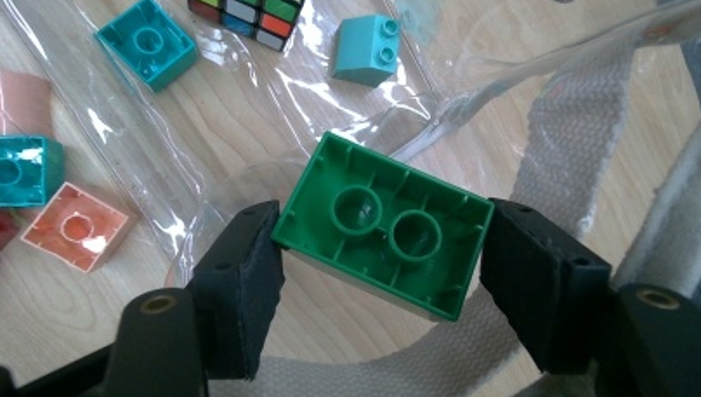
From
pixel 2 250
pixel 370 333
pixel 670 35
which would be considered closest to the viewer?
pixel 670 35

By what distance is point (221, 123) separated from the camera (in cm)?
21.6

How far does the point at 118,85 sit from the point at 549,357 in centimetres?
22.6

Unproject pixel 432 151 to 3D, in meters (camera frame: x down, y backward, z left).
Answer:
(-0.032, -0.257, -0.056)

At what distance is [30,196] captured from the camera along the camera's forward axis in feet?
0.567

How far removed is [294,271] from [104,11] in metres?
0.175

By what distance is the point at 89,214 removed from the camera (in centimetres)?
17.9

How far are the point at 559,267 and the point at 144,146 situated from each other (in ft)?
0.679

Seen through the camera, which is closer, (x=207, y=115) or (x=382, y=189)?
(x=382, y=189)

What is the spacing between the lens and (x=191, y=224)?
0.212m

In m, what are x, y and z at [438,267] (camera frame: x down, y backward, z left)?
(0.017, -0.091, -0.021)

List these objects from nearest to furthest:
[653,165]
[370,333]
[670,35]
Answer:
[670,35] → [370,333] → [653,165]

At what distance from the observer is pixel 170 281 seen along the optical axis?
0.209 metres

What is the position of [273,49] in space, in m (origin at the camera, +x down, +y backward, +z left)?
(-0.089, -0.225, 0.046)

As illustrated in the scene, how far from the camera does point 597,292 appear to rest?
6.6 cm

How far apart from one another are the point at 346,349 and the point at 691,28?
220mm

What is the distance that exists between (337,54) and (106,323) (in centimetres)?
19.9

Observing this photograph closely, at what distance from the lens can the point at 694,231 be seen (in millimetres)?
64

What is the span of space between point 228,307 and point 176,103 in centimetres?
17.7

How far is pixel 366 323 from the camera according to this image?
9.58 inches

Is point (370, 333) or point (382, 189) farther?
point (370, 333)

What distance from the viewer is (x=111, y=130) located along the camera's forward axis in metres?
0.200

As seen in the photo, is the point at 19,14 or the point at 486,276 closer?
the point at 486,276
